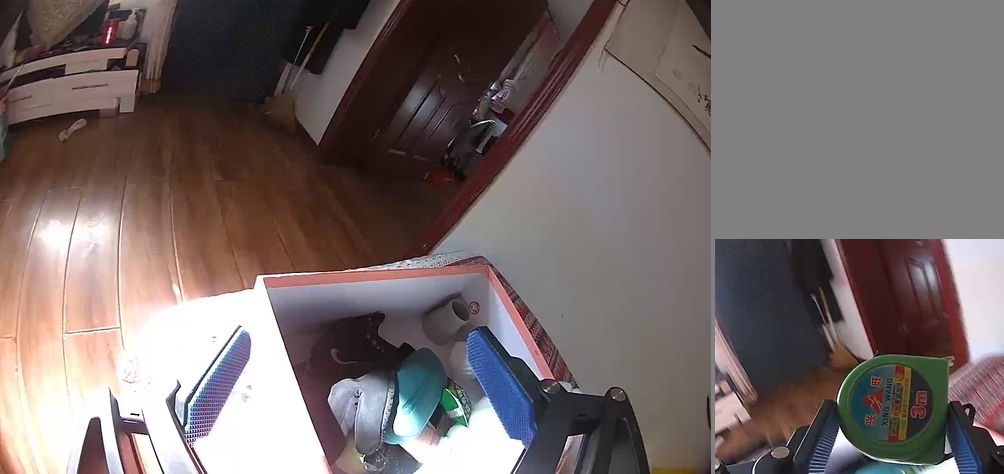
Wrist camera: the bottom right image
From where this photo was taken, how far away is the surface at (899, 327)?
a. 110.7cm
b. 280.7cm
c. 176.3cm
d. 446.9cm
c.
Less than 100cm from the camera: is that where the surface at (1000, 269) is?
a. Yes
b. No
a.
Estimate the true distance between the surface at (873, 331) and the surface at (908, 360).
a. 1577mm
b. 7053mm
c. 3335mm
a.
